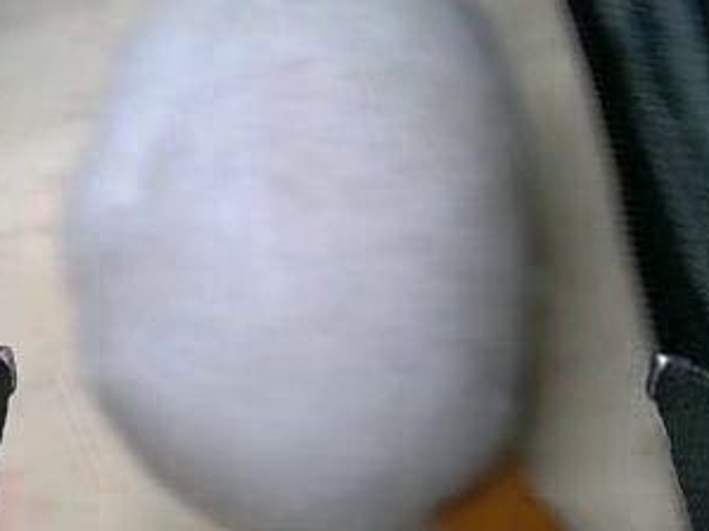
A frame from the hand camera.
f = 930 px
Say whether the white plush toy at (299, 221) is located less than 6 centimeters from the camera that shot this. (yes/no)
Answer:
no
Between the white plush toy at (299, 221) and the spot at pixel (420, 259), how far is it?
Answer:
Around 1.4 centimeters, point to point.
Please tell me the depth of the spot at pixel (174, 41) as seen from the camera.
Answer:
The depth is 12.0 centimeters.
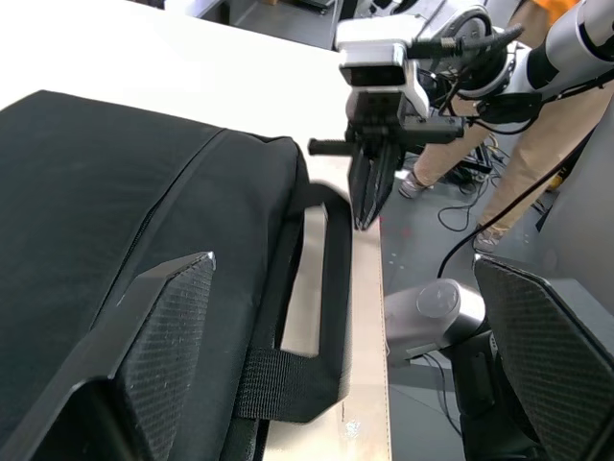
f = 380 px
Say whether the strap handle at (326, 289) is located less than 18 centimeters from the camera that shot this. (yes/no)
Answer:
no
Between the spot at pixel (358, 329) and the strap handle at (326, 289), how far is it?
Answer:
Around 4.2 centimeters, point to point.
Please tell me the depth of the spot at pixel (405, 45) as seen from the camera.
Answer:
The depth is 24.3 centimeters.
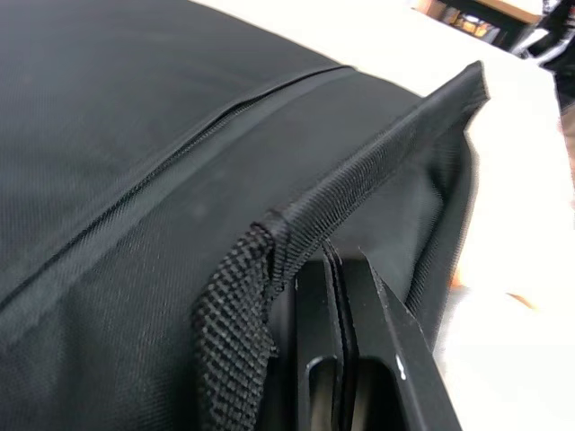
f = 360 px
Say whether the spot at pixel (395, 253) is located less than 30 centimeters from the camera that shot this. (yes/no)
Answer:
yes
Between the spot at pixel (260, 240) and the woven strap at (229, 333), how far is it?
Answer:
Around 1.8 centimeters, point to point.
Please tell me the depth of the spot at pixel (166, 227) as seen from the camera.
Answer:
The depth is 11.4 centimeters.
